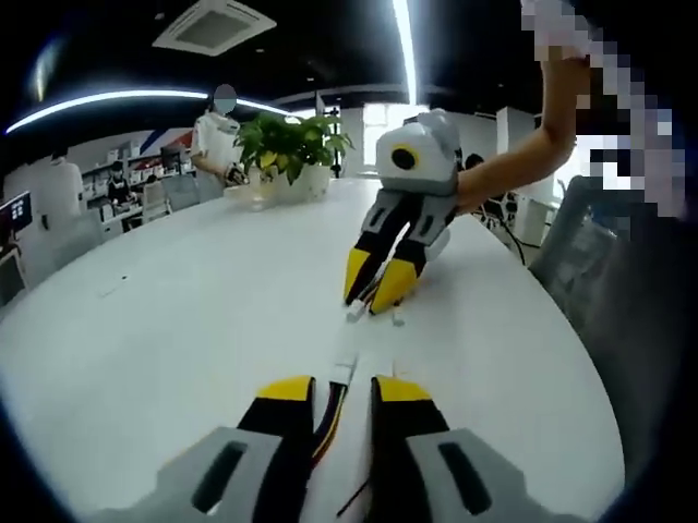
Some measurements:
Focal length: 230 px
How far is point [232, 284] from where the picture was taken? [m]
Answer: 0.236 metres
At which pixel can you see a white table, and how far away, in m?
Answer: [164, 327], 0.161 metres
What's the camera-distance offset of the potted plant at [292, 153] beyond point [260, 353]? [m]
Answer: 0.440 metres
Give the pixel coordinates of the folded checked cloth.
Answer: I can't find the folded checked cloth in this picture.
